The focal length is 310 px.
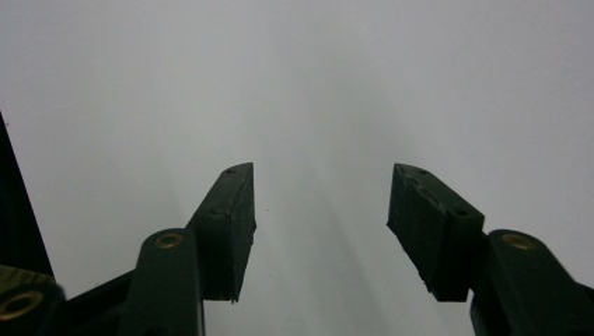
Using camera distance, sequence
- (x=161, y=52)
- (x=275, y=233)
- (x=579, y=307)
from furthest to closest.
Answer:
(x=161, y=52) > (x=275, y=233) > (x=579, y=307)

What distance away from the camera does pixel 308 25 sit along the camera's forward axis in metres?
0.232

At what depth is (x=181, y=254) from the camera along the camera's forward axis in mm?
63

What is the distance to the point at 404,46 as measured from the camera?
0.234 metres

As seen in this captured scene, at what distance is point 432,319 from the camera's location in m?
0.195

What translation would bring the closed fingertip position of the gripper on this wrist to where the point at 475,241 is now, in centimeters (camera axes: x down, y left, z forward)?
(0.9, -3.3, -4.1)

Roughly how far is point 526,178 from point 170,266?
24.8 centimetres

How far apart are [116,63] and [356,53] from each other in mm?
175

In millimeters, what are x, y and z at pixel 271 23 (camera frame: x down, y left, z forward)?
(-111, 19, 230)

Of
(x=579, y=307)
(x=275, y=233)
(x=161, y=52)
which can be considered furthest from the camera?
(x=161, y=52)

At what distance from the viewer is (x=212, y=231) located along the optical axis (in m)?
0.071

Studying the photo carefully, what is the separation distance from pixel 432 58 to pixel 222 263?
23.0cm

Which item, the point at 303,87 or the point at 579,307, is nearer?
the point at 579,307

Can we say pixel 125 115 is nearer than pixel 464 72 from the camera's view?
Yes

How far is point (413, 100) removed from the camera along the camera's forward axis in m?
0.225

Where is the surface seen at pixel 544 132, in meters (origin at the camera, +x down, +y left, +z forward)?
(-0.027, -0.187, 0.226)

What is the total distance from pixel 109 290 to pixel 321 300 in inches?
6.10

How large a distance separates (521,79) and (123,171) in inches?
11.88

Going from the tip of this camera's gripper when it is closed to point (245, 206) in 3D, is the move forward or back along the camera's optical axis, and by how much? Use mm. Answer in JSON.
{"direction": "back", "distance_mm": 24}

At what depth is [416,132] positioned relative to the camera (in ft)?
0.722

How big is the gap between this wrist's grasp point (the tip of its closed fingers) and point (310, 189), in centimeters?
9.4

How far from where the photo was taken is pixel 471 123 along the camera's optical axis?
8.83 inches

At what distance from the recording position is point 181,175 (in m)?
0.204

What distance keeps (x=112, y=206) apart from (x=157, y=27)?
13.3cm

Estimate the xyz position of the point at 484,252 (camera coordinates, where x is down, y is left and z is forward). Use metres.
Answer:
(0.019, -0.043, 0.069)

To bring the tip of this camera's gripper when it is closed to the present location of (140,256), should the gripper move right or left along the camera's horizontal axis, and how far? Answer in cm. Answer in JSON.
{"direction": "left", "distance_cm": 4.1}
